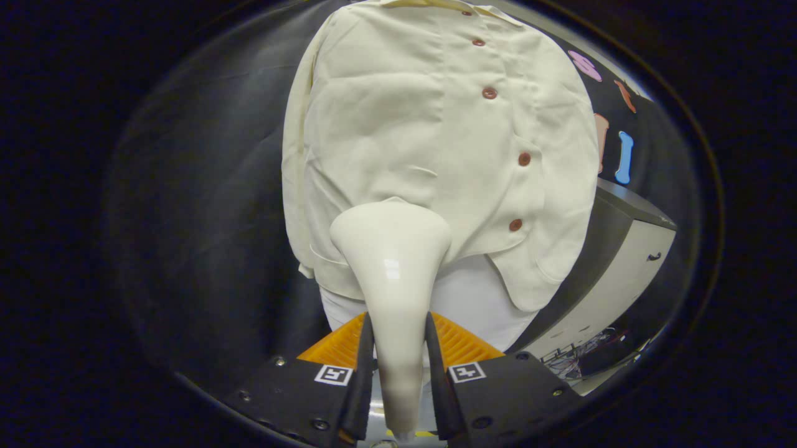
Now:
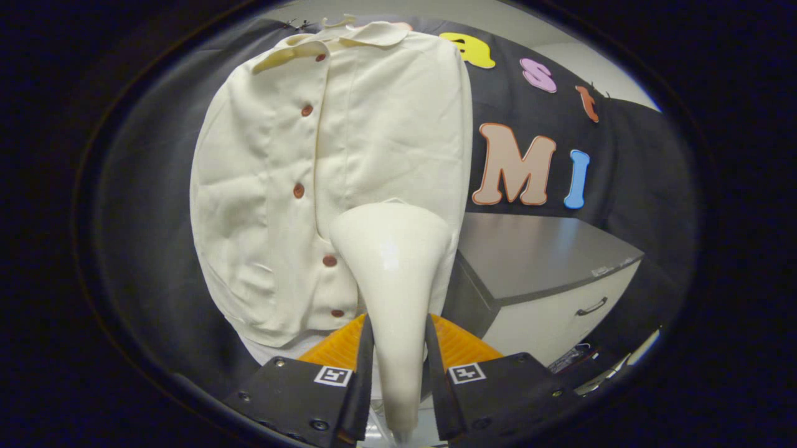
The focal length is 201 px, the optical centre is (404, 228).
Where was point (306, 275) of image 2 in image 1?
[488, 186]
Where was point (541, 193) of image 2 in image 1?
[596, 167]
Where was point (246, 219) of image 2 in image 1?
[410, 112]
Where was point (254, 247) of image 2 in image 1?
[418, 147]
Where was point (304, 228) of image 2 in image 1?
[497, 132]
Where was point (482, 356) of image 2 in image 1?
on the gripper
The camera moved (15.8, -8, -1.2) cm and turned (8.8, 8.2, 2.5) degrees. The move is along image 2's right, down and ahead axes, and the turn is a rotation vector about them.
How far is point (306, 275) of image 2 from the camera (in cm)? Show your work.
In image 1: (488, 186)
Lens distortion: too large to triangulate
Depth by eye ≈ 19.6 cm
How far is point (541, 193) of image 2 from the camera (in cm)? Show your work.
In image 1: (596, 167)
Lens distortion: too large to triangulate
Depth by eye ≈ 61.3 cm
